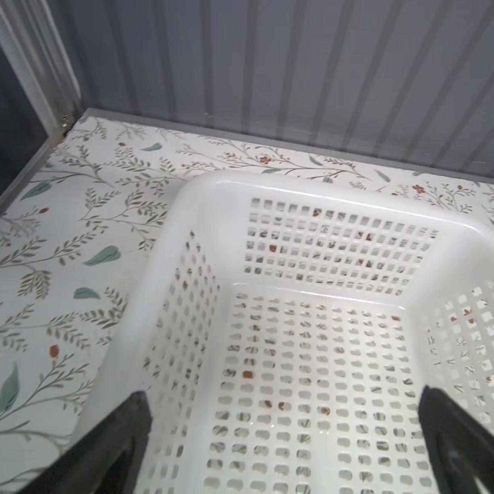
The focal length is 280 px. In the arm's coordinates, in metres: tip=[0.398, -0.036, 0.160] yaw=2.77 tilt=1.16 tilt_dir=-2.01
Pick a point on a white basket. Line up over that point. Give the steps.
White basket: pixel (316, 299)
Going straight down, the gripper lands at: (252, 452)
Error right in the image: about 0.057 m
Error up in the image: about 0.120 m
Image right, in the arm's axes = (cos(yaw), sin(yaw)) = (cos(2.77), sin(2.77)) = (-0.932, 0.363)
Image up, in the arm's axes = (-sin(yaw), cos(yaw)) = (-0.363, -0.932)
Move = error right * image right + error up * image up = 0.057 * (-0.932, 0.363) + 0.120 * (-0.363, -0.932) = (-0.097, -0.091) m
New position = tip + move = (0.398, -0.036) + (-0.097, -0.091) = (0.301, -0.127) m
Distance to move = sqrt((-0.097)^2 + (-0.091)^2) = 0.133 m
Lined up before the move (within 0.02 m)? 0.133 >= 0.02, so no
